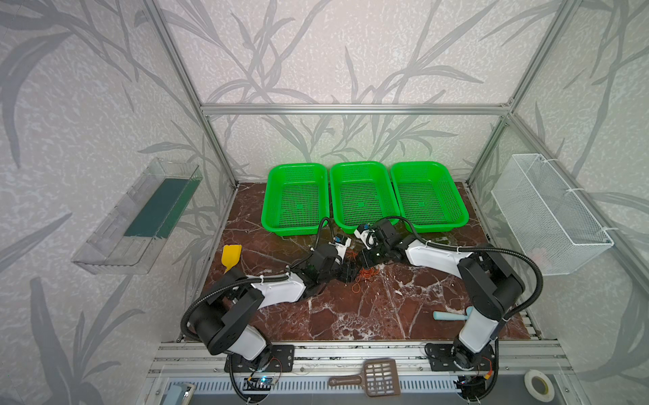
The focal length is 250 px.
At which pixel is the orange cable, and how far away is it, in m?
(376, 279), 0.920 m
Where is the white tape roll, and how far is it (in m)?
(531, 373), 0.719 m
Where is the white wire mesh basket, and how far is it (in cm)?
(563, 240), 62.1 cm
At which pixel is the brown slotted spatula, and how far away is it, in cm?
(379, 378), 72.4 cm
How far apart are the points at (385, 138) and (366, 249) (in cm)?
53.5
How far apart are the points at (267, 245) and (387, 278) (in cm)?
49.2
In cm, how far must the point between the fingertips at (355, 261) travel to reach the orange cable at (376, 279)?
10.4
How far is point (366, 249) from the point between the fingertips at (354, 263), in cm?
8.8
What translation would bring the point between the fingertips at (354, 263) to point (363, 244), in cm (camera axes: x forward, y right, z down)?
-4.3, 2.9, -7.2
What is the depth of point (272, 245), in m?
1.014
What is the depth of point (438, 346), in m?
0.770
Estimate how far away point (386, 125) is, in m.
1.050
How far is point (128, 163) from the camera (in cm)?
66.7
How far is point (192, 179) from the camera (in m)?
0.748
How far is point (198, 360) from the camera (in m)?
0.761
